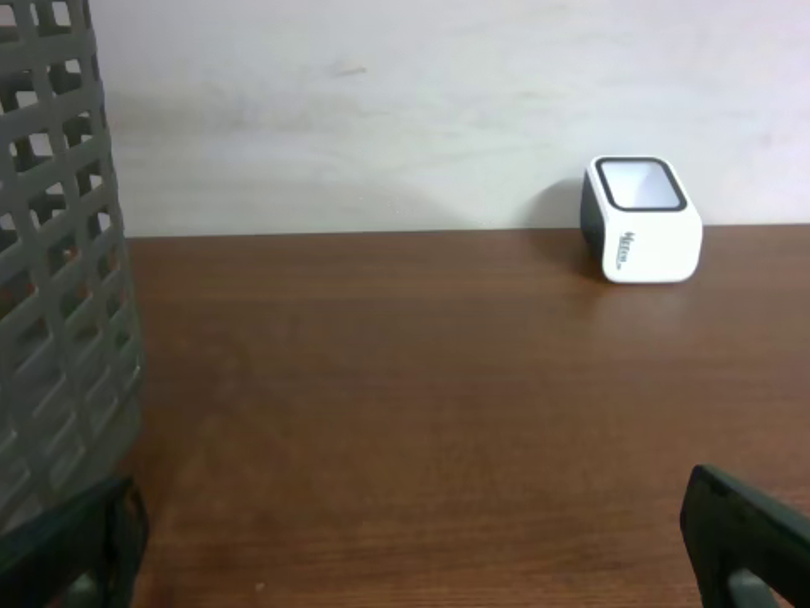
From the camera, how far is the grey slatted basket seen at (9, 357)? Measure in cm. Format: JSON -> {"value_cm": 22}
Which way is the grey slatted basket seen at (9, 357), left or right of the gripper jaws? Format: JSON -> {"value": "left"}
